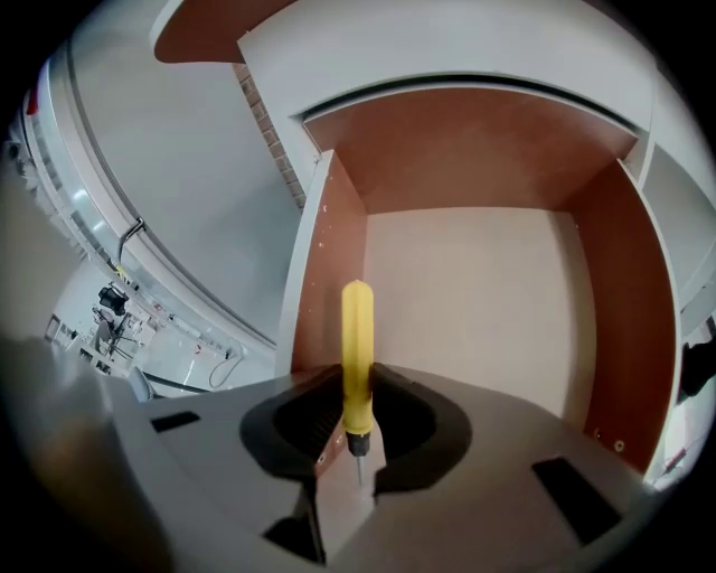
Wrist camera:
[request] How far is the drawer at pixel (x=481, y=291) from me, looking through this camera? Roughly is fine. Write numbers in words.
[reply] one hundred forty-one millimetres
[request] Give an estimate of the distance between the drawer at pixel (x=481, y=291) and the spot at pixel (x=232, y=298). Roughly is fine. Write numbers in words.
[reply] five hundred twenty-eight millimetres
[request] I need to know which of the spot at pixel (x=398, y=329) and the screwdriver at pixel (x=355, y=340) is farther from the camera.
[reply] the spot at pixel (x=398, y=329)
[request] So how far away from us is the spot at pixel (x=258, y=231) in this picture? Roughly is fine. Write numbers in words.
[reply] four hundred ninety-one millimetres
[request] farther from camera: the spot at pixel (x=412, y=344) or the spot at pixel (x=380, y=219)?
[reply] the spot at pixel (x=380, y=219)
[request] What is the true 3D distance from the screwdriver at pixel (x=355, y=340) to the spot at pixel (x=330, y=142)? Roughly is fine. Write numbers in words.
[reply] one hundred fifty-two millimetres
